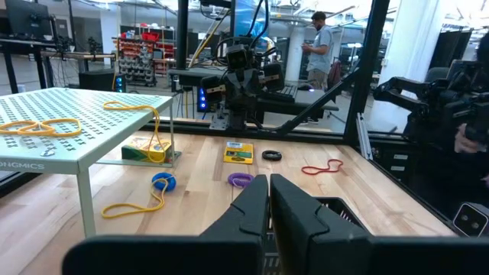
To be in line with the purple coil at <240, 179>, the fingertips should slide 0.025m left.
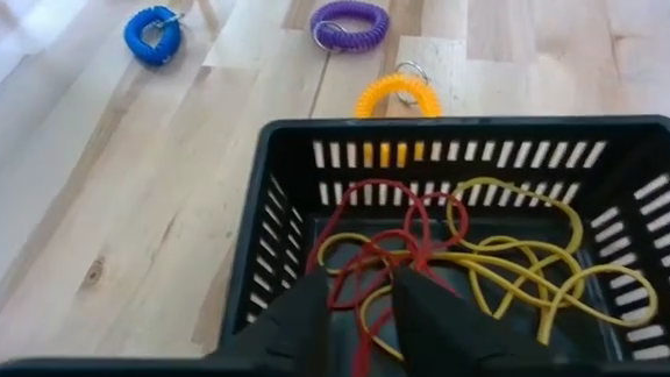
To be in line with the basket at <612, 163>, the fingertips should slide 0.104m right.
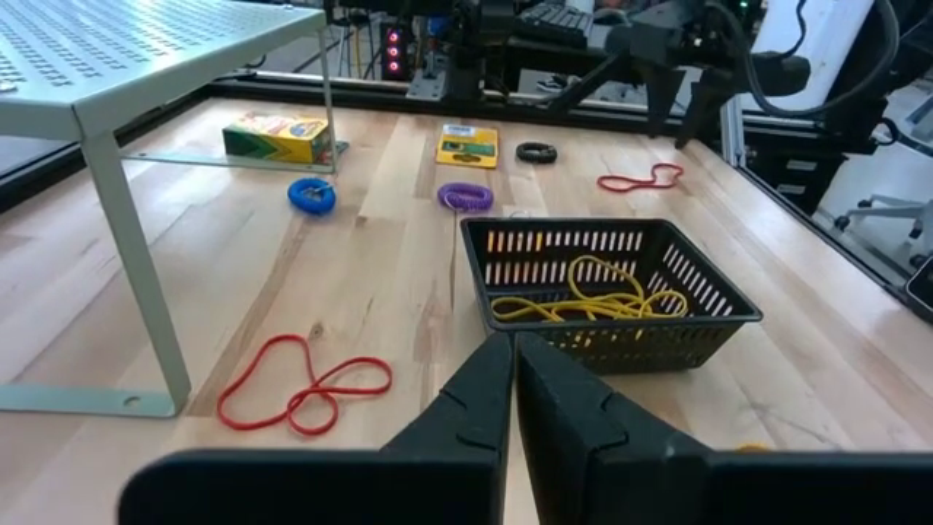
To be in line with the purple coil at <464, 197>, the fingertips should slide 0.018m left.
